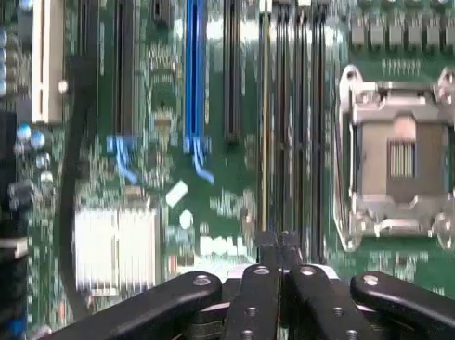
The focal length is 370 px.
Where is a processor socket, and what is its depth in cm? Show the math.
Position in the image: (400, 147)
Endpoints: (400, 82), (400, 235)
Size in pixels = 235 - 82 = 153 px
Real size ≈ 8.6 cm
Depth = focal length · real size / size in pixels = 370 · 8.6 / 153 = 20.8 cm
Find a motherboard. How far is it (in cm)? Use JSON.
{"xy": [299, 73], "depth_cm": 20.7}
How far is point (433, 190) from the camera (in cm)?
20.6
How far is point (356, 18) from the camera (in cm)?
20.9
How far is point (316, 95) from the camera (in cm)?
20.7
